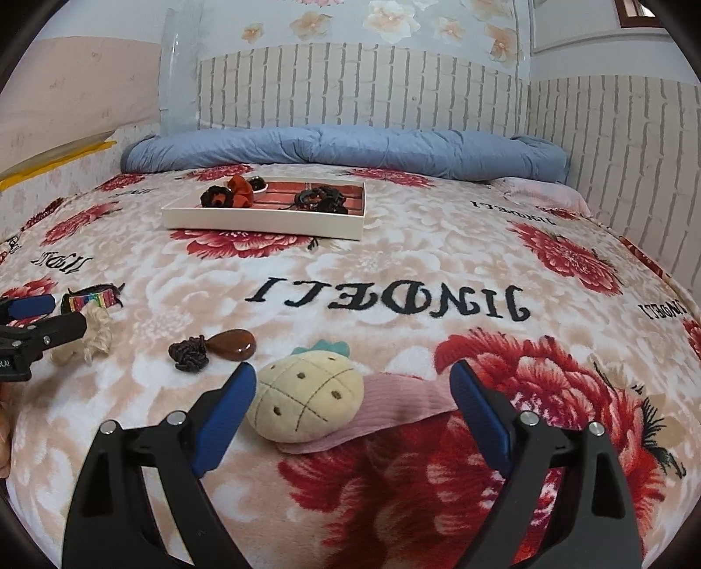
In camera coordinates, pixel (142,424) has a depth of 0.106 metres.
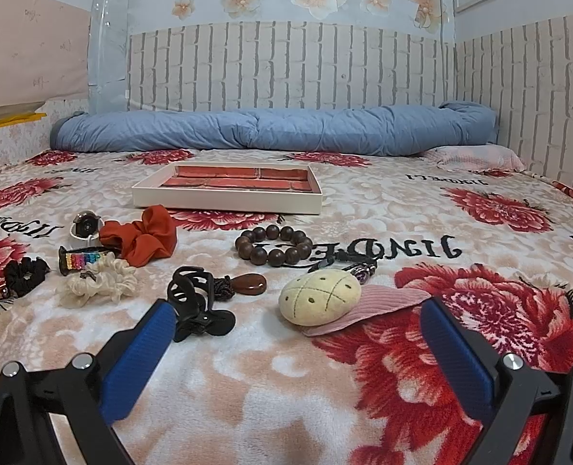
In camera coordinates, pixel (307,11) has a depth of 1.198 metres.
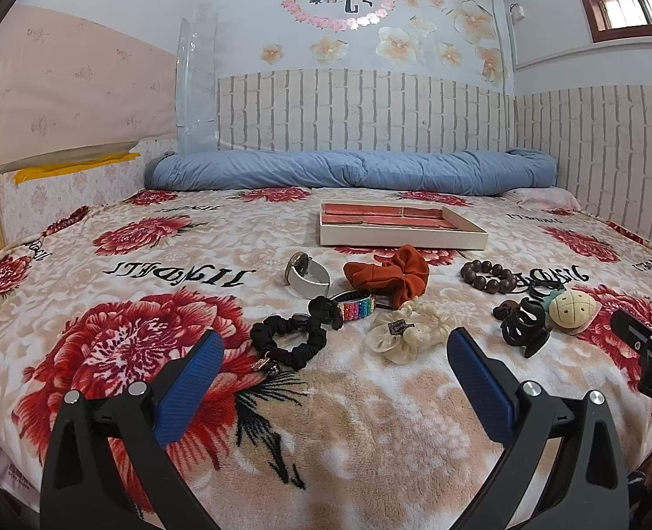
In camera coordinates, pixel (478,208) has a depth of 0.805 metres.
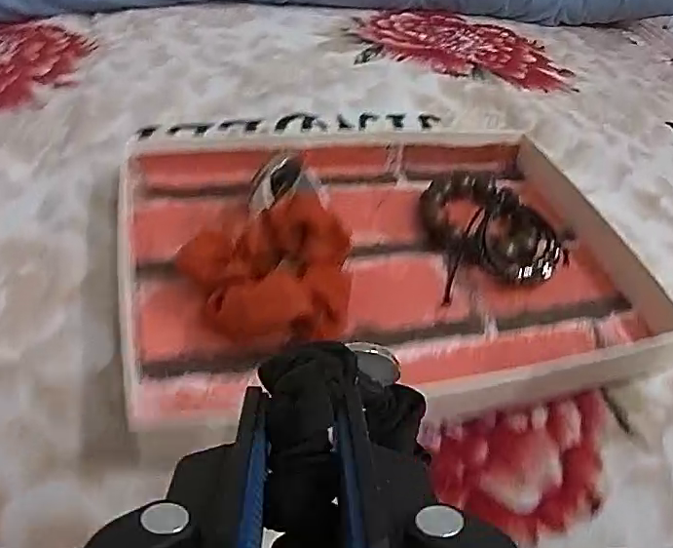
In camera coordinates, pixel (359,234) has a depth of 0.404 metres.
